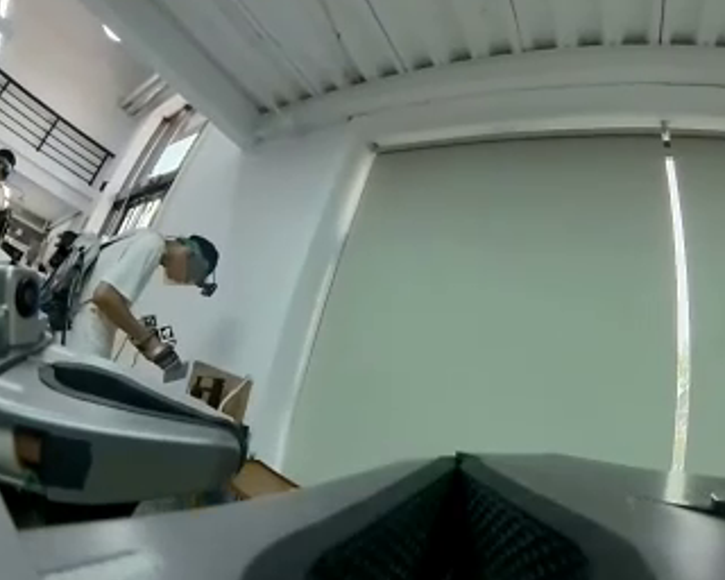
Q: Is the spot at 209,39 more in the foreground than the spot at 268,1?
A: No
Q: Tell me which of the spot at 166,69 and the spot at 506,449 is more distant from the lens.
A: The spot at 166,69
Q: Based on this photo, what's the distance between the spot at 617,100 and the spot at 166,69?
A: 2.89 m
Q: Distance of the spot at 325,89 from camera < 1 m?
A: No
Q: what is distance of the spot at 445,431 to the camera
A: 1.32 m
